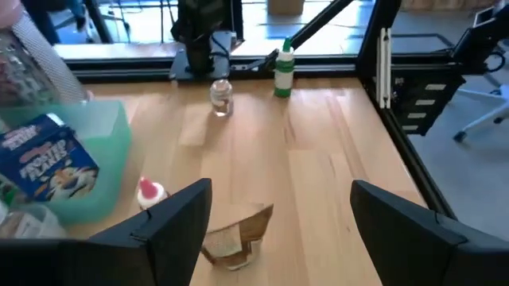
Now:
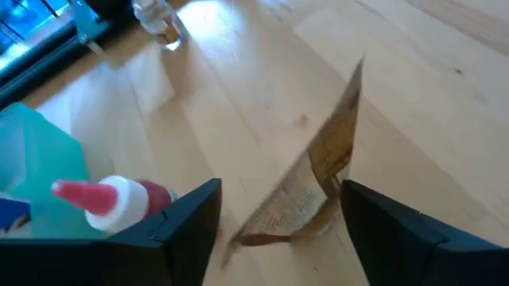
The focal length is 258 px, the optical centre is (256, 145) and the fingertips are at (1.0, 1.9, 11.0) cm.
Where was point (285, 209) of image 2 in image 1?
[220, 241]
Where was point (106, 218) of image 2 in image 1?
[147, 201]
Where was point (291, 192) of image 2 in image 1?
[226, 235]
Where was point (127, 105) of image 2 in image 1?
[172, 131]
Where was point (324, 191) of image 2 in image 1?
[241, 246]
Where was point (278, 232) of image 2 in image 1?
[211, 251]
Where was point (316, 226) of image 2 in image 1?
[230, 262]
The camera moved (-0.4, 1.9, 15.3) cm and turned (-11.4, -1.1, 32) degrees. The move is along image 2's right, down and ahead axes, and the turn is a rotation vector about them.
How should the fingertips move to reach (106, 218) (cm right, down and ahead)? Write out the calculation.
Same point in image 1: (147, 201)
Lens distortion: small
Corrected for the turn = (147, 201) rotated by (11.4, 1.1, -32) degrees = (187, 196)
Parallax in x = 187 - 106 = 81 px
Pixels from centre = 187 - 256 = -69 px
Depth = (focal length * move right - pixels from centre * move ahead) / parallax = (258 * (-0.4) - (-69) * 15.3) / 81 = (-103.2 - (-1055.7)) / 81 = 952.5 / 81 = 11.8 cm
Right of the camera ~ -7.0 cm
Down from the camera ~ 3.4 cm
From the fingertips = (right, down, depth) - fingertips = (-7.0, 3.4, 11.8) - (1.0, 1.9, 11.0) = (-8.0, 1.5, 0.8) cm
Is that point where the fingertips would close? no
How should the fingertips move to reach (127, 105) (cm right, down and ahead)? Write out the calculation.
Same point in image 1: (172, 131)
Lens distortion: small
Corrected for the turn = (172, 131) rotated by (11.4, 1.1, -32) degrees = (168, 128)
Parallax in x = 168 - 127 = 41 px
Pixels from centre = 168 - 256 = -88 px
Depth = (focal length * move right - pixels from centre * move ahead) / parallax = (258 * (-0.4) - (-88) * 15.3) / 41 = (-103.2 - (-1346.4)) / 41 = 1243.2 / 41 = 30.3 cm
Right of the camera ~ -15.3 cm
Down from the camera ~ -4.8 cm
From the fingertips = (right, down, depth) - fingertips = (-15.3, -4.8, 30.3) - (1.0, 1.9, 11.0) = (-16.3, -6.7, 19.3) cm
Is that point where the fingertips would close? no
